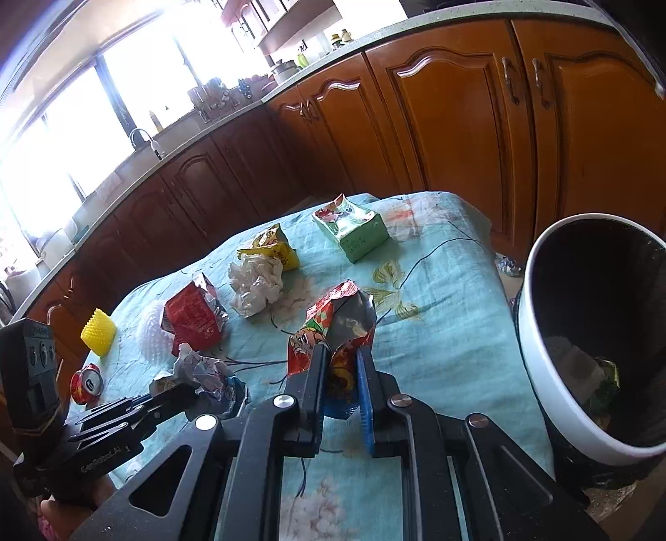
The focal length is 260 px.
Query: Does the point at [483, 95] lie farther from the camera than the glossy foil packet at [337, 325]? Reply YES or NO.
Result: YES
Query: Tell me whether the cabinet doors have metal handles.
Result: Yes, they do.
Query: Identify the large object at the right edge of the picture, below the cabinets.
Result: It is a trash bin with a white rim and a dark liner.
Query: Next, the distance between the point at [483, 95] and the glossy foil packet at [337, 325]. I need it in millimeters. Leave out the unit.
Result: 631
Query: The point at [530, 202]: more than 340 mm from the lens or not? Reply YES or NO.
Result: YES
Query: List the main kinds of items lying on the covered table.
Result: Crumpled wrappers, a small box, a can, bumpy objects
